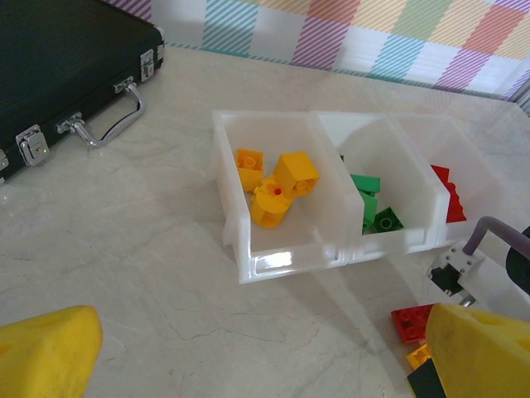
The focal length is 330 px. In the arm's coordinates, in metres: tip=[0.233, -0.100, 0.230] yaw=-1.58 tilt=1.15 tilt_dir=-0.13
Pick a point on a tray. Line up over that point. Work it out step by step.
Tray: pixel (281, 261)
Spot straight below the gripper: below the picture
Gap right in the picture: about 0.068 m
Gap up in the picture: about 0.120 m
Picture right, in the arm's axes = (cos(yaw), sin(yaw)) = (cos(-1.58), sin(-1.58)) = (-0.009, -1.000)
Picture up, in the arm's axes = (-sin(yaw), cos(yaw)) = (1.000, -0.009)
Move = gap right * picture right + gap up * picture up = 0.068 * (-0.009, -1.000) + 0.120 * (1.000, -0.009) = (0.119, -0.069) m
Target = tip + move = (0.233, -0.100) + (0.119, -0.069) = (0.352, -0.169) m
Length of the move = sqrt(0.119^2 + (-0.069)^2) = 0.138 m
Lined up before moving (within 0.02 m)? 0.138 >= 0.02, so no
